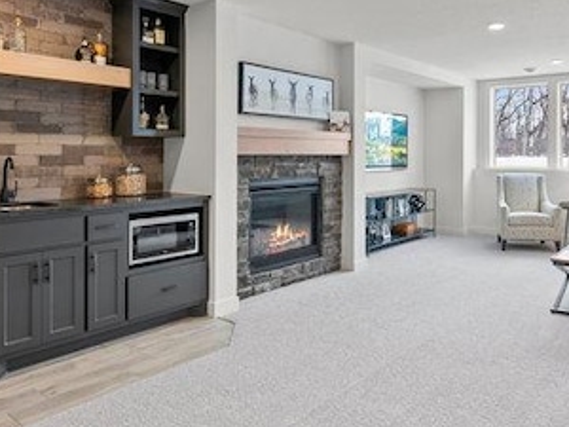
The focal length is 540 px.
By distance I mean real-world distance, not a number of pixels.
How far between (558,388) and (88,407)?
2.43 m

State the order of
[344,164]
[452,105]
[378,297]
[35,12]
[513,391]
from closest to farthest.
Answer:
[513,391], [35,12], [378,297], [344,164], [452,105]

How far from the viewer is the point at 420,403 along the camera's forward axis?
9.08 ft

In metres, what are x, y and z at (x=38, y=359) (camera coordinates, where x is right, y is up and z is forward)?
(-1.46, -0.86, 3.55)

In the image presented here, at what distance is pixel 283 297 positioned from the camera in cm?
480

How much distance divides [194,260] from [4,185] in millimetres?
1358

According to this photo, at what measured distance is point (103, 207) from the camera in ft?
11.8

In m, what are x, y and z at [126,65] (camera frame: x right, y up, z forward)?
(-1.16, 1.12, 4.09)

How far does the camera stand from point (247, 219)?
469 cm

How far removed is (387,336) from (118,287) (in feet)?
6.02

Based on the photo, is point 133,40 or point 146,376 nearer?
point 146,376

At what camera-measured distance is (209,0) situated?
162 inches

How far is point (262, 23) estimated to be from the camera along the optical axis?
4772 mm

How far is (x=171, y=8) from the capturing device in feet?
13.8

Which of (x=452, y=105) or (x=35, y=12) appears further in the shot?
(x=452, y=105)

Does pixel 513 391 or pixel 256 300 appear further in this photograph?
pixel 256 300

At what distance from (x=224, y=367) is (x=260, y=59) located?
8.86ft

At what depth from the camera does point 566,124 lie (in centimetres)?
729

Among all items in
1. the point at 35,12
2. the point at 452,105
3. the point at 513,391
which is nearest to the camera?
the point at 513,391

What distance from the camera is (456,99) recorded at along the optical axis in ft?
25.6

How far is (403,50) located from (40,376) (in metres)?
4.61

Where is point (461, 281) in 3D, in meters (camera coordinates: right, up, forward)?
(1.74, -0.65, 5.17)

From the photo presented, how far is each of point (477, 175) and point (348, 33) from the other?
13.3ft
